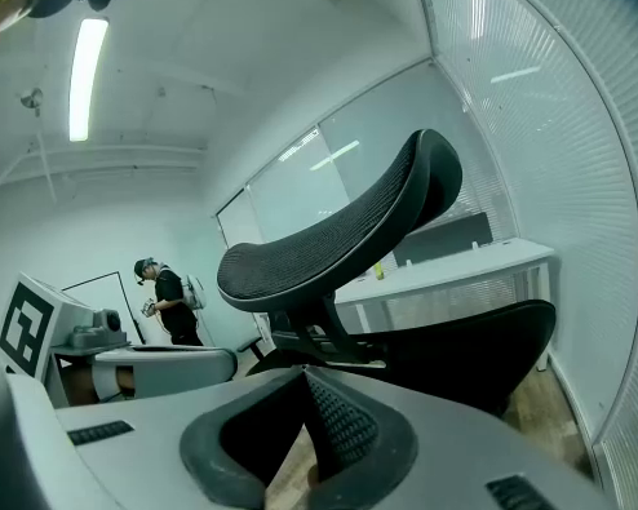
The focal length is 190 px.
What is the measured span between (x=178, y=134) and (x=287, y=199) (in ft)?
7.427

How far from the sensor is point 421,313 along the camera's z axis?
1844 mm

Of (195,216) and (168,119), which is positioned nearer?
(168,119)

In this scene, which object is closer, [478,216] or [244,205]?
[478,216]

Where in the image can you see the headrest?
(340, 243)

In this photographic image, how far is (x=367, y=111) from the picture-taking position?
162.9 centimetres

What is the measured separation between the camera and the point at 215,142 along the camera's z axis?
2.768 meters

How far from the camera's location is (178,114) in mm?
2127

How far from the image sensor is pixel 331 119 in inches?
71.67

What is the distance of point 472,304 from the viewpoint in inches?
60.80

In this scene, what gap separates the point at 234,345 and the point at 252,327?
45.3 centimetres

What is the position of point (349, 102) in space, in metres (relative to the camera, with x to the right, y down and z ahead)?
(0.322, -1.516, 1.686)

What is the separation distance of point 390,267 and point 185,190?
348.8 cm

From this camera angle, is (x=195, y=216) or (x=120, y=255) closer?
(x=120, y=255)

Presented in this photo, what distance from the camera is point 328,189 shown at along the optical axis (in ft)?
6.540

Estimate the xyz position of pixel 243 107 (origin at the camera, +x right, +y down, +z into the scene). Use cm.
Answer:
(-103.3, -213.1, 232.3)

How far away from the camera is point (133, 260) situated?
2.096 meters

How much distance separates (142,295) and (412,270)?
3286mm
